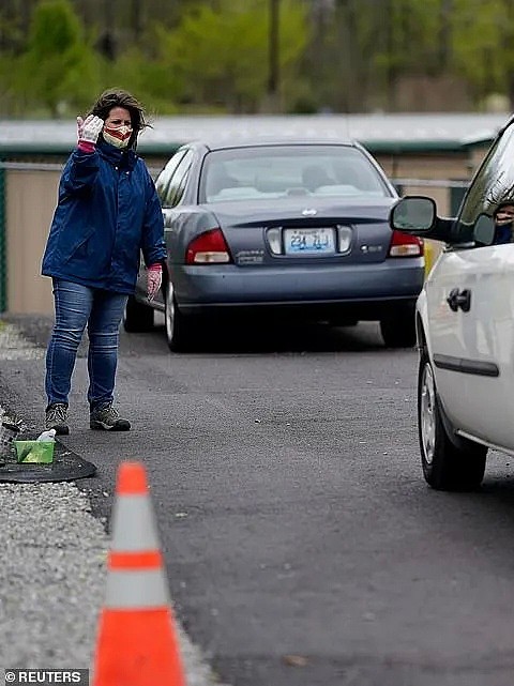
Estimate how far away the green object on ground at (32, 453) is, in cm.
2101.6
